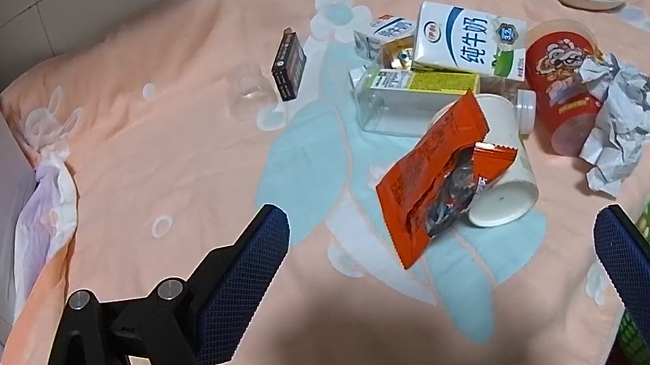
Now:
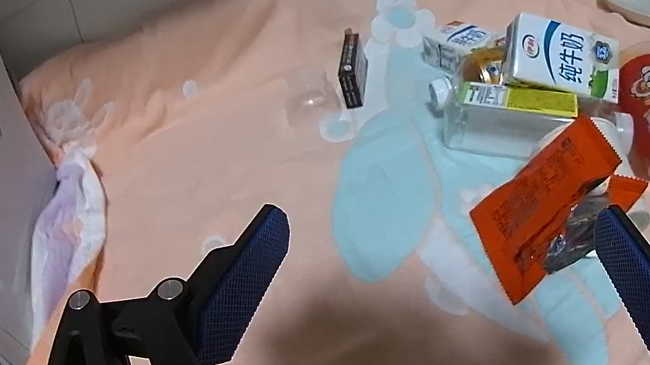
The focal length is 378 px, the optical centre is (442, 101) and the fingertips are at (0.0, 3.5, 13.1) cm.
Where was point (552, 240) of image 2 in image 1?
[430, 206]
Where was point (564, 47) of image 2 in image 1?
[466, 31]
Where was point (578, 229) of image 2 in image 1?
[457, 197]
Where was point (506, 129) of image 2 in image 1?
[417, 111]
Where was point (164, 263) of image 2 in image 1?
[123, 243]
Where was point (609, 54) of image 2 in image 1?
[514, 34]
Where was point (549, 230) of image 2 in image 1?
[428, 197]
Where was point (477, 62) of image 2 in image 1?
[391, 50]
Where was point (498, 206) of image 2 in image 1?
[396, 179]
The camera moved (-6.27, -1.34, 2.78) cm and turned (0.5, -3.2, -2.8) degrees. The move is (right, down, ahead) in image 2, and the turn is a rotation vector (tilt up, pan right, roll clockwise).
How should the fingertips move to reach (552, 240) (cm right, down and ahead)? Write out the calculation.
In image 1: (430, 206)
Lens distortion: too large to triangulate
Depth by eye ≈ 20.7 cm
Right of the camera ≈ 6.5 cm
Down from the camera ≈ 8.3 cm
From the fingertips = (right, down, depth) - fingertips = (6.5, 8.3, 20.7) - (0.0, 3.5, 13.1) = (6.5, 4.8, 7.6) cm
Between the fingers? no
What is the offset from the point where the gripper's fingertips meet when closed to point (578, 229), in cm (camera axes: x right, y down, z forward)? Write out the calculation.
In image 1: (457, 197)
Lens distortion: too large to triangulate
Depth by eye ≈ 19.6 cm
Right of the camera ≈ 7.7 cm
Down from the camera ≈ 7.3 cm
From the fingertips = (right, down, depth) - fingertips = (7.7, 7.3, 19.6) - (0.0, 3.5, 13.1) = (7.7, 3.8, 6.5) cm
Between the fingers? no
